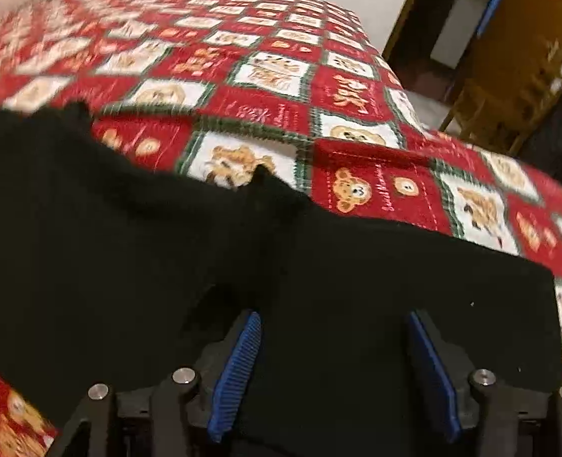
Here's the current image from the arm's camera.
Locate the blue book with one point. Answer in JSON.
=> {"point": null}
How far is the spot at pixel <530, 187> from where the picture was taken (cm)? Answer in JSON.
=> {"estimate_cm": 26.5}
Find the wooden chair. Give the pixel, then the depth in cm. Answer in JSON.
=> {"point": [504, 110], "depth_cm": 131.6}
Range to the spot at pixel <261, 116> (cm)? Answer in JSON.
=> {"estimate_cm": 25.5}
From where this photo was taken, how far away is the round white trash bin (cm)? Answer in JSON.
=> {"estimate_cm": null}
